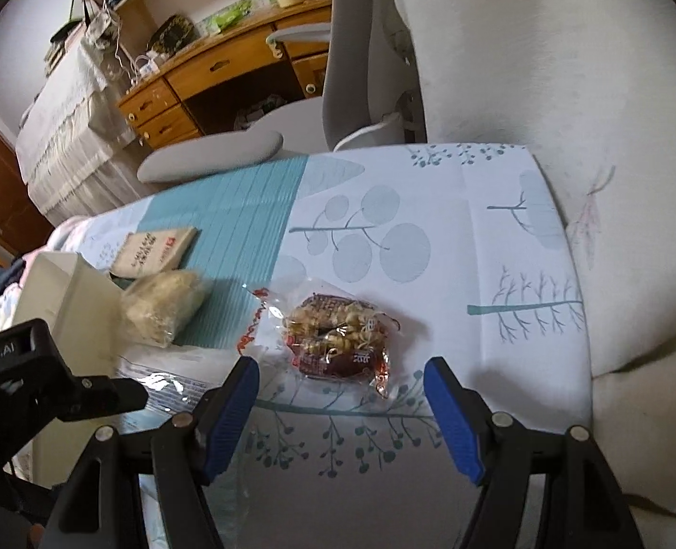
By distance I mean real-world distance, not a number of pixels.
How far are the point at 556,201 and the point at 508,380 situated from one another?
142mm

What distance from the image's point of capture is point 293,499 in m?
0.129

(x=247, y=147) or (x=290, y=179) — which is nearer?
(x=290, y=179)

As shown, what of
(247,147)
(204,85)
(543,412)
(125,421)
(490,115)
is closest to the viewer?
(543,412)

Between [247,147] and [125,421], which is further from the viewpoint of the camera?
[247,147]

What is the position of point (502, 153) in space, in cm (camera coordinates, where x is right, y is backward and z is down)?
(13.8, -20.3, -10.4)

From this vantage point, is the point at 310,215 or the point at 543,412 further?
the point at 310,215

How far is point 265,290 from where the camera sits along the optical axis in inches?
7.88

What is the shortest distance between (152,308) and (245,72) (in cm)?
98.3

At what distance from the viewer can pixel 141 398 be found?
9.8cm

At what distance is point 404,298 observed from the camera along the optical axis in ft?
0.559

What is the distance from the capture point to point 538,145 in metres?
0.181

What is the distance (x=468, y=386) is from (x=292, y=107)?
80.4 cm

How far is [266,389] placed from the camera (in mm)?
166

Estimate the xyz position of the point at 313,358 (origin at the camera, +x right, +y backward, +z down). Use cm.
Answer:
(-1.2, -14.4, 4.3)

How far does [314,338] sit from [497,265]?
0.390 ft

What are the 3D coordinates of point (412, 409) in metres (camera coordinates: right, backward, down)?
(0.040, -0.139, 0.072)

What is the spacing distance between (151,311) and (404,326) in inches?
6.40

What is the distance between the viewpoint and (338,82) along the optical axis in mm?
274

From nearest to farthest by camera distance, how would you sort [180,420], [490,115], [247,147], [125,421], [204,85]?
1. [180,420]
2. [125,421]
3. [490,115]
4. [247,147]
5. [204,85]

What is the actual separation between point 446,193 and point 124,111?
141.7 cm

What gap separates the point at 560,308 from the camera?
0.137 metres

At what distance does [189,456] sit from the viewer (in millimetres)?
60
